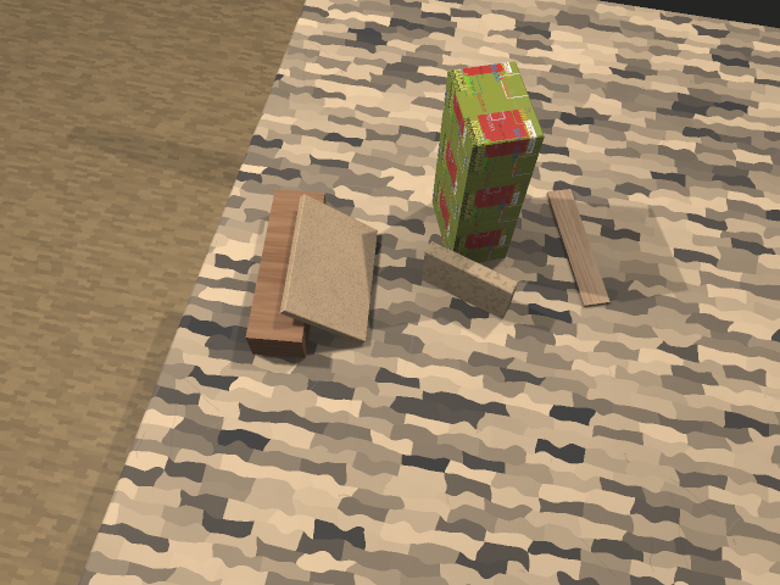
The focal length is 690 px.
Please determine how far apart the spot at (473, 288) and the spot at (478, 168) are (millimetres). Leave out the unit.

107

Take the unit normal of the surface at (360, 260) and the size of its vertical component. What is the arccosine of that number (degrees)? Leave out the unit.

37

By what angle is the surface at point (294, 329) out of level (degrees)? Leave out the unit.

0

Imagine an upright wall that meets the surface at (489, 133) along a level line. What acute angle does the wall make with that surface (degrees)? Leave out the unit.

90

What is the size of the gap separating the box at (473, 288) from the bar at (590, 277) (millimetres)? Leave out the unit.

59

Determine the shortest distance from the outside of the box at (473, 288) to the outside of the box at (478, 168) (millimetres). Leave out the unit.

10

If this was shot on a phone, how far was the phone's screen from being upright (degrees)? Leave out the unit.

62

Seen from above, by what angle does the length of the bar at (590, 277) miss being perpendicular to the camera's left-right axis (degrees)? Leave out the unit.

11

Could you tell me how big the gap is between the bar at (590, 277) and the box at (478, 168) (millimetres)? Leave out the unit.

51

